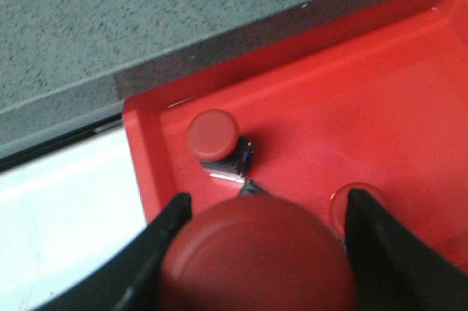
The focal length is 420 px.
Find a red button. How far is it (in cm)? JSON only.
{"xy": [212, 131], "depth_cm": 29.7}
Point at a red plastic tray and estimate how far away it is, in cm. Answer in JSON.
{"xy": [409, 97], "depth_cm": 37.1}
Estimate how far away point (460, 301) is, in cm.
6.5
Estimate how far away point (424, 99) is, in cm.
36.8
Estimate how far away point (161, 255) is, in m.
0.081
